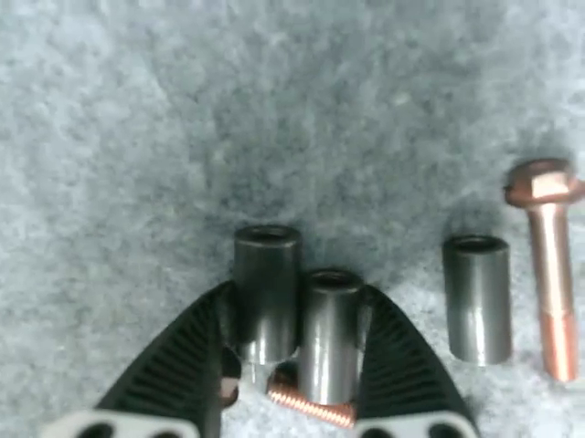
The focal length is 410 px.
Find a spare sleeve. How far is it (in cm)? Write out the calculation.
Position in the image: (475, 297)
Endpoints: (475, 234), (479, 365)
Apparent span = √((479 - 475)² + (365 - 234)²) = 131 px
Physical span ≈ 4.0 cm
Depth = focal length · physical span / apparent span = 410 · 4.0 / 131 = 12.5 cm
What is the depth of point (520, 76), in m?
0.126
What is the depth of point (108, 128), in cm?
12.6
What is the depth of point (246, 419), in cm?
15.1
